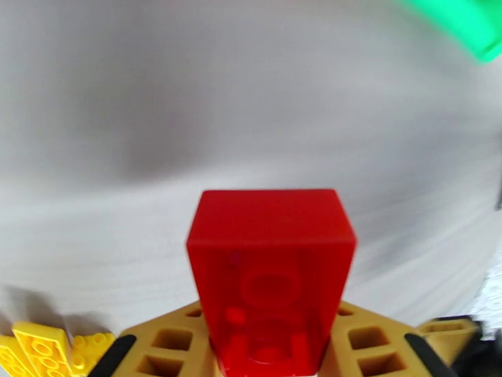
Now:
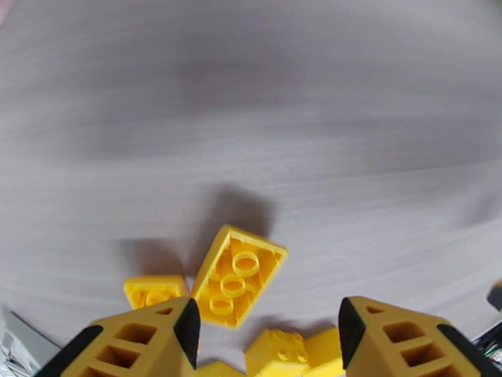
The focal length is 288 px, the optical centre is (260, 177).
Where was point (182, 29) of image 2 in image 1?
out of view
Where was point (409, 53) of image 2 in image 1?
[143, 125]
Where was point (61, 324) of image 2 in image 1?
out of view
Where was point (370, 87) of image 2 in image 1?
[92, 178]
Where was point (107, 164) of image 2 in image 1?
out of view
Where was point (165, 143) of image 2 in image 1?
out of view
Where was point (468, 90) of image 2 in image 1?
[261, 150]
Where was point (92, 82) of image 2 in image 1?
out of view
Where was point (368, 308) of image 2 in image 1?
on the gripper
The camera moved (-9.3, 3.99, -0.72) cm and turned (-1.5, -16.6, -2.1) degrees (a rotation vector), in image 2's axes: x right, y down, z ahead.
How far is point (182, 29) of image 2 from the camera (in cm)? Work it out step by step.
Match in image 1: out of view, so can't triangulate
Depth by eye ≈ 11.0 cm
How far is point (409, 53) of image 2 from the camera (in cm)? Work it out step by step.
Match in image 1: (143, 125)
Lens distortion: too large to triangulate
Depth by eye ≈ 12.5 cm
